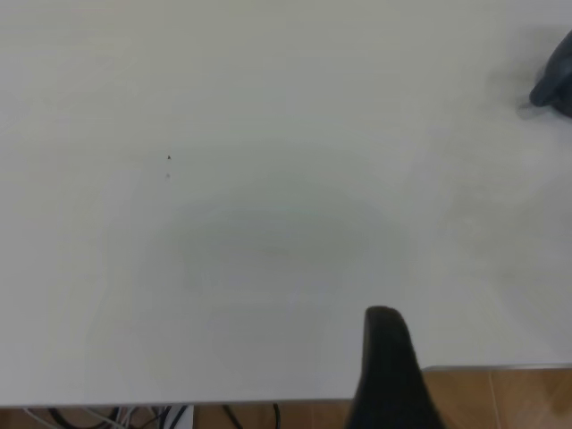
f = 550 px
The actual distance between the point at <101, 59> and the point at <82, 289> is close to 10.5 in.
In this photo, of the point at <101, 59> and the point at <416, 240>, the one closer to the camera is the point at <416, 240>.
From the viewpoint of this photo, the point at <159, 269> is 19.9 in away.
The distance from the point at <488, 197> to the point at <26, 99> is 19.2 in.
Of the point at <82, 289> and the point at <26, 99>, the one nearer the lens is the point at <82, 289>.
